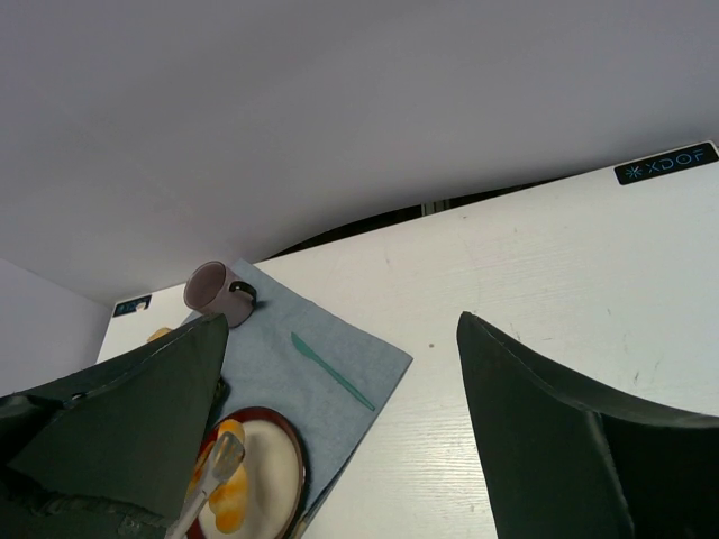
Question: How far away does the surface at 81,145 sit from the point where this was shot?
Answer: 0.613 m

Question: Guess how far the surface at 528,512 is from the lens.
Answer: 0.093 m

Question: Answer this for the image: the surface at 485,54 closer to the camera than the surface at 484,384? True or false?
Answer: False

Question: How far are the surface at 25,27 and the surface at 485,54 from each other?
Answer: 0.504 m

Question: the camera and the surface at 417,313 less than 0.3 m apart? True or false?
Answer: False

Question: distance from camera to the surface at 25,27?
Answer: 0.474 m

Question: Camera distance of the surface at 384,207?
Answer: 0.720 m

